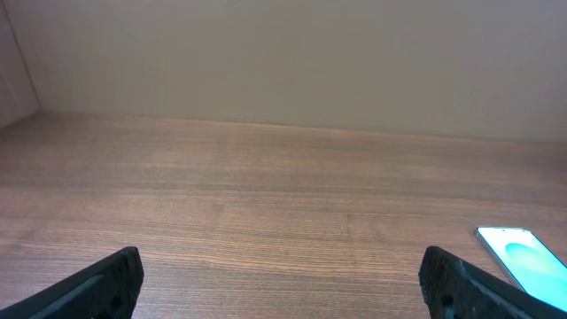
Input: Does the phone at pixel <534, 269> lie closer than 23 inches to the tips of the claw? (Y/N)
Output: Y
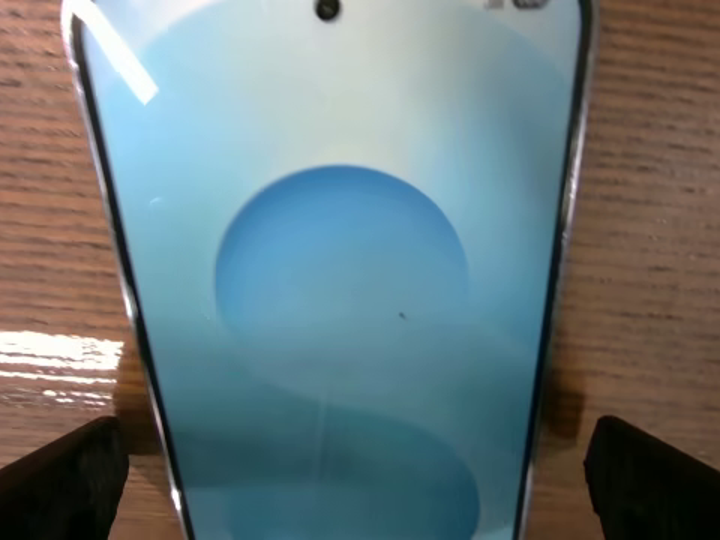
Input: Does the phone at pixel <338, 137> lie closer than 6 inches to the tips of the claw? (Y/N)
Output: Y
